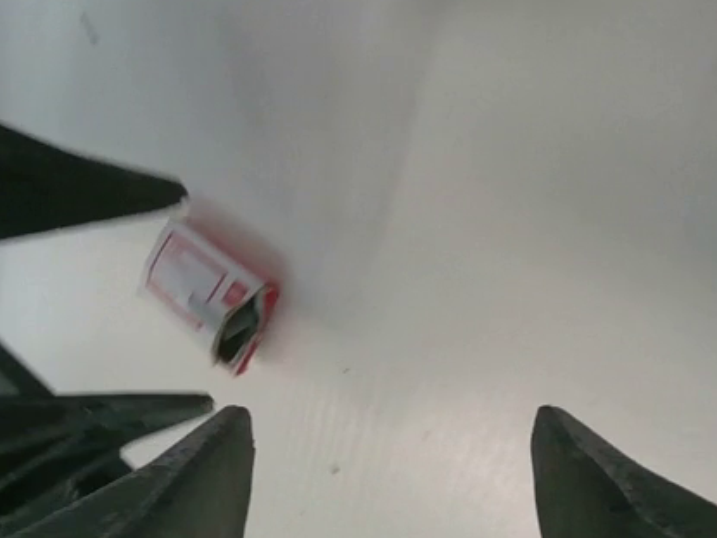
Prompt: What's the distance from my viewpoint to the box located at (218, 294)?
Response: 11.7 inches

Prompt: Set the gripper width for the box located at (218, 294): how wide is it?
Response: 1.4 inches

